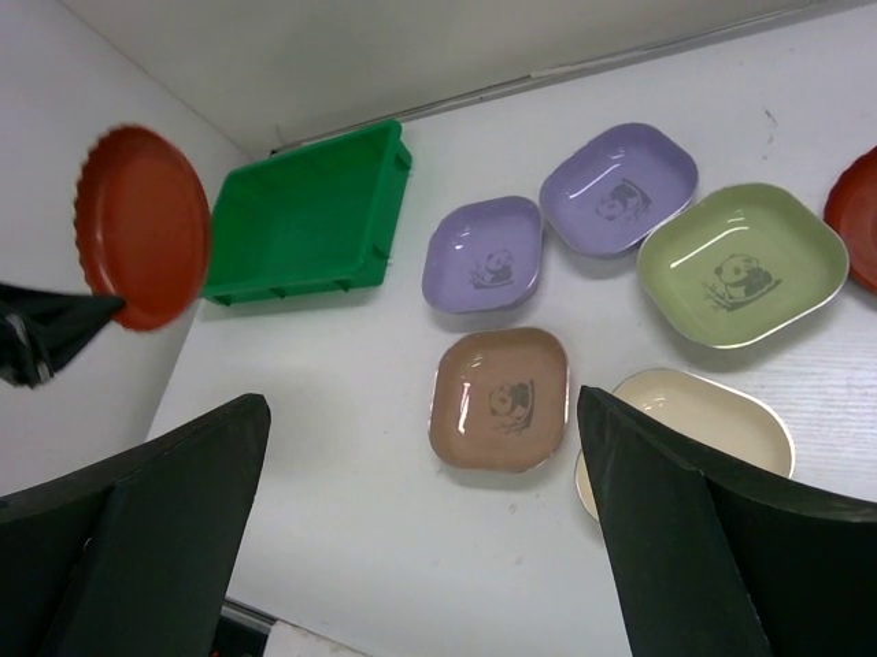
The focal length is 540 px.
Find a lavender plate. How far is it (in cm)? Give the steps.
Position in the image: (632, 178)
Endpoints: (558, 232), (678, 145)
Size in the image = √((678 − 558)² + (232 − 145)²) = 148 px
Real size ≈ 14.4 cm
Depth = focal length × real size / size in the image = 540 × 14.4 / 148 = 52.5 cm
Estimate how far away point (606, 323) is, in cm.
53.1
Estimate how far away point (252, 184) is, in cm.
92.4
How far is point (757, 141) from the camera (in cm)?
52.9
